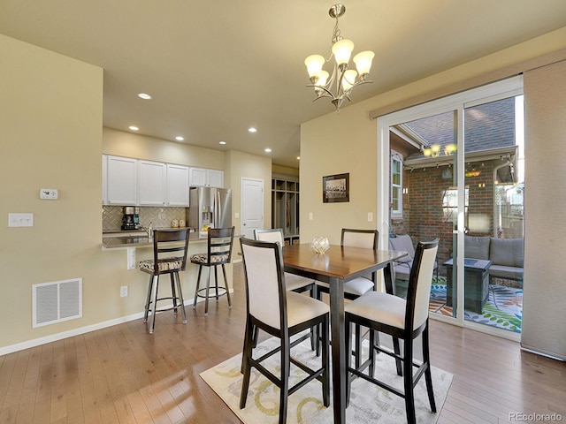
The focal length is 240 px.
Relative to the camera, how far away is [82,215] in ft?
8.34

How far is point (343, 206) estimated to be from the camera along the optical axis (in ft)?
12.1

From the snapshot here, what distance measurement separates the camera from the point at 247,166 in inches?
249

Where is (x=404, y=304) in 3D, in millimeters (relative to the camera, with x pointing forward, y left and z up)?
(1582, -790, -600)

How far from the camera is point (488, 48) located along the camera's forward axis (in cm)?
233

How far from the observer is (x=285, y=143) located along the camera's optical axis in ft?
18.0

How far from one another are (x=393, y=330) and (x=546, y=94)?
247cm

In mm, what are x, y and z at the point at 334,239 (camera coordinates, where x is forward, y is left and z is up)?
(3811, -810, -436)

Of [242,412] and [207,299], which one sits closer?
[242,412]

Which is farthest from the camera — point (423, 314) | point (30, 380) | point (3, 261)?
point (3, 261)

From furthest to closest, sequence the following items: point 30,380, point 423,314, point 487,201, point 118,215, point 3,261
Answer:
point 118,215 → point 487,201 → point 3,261 → point 30,380 → point 423,314

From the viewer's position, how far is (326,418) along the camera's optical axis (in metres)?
1.46

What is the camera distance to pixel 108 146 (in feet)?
14.7

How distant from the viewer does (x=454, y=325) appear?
8.83 ft

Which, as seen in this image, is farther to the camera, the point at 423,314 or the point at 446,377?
the point at 446,377

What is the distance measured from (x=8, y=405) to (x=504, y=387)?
3353 mm

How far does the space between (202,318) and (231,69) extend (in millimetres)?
2851

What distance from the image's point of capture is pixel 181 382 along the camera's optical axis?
1.79 m

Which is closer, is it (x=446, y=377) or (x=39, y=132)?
(x=446, y=377)

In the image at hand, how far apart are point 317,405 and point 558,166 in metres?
2.72

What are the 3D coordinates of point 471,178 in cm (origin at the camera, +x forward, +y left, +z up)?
(266, -206, 36)

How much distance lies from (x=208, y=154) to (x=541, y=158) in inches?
221

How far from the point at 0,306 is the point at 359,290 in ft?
10.3
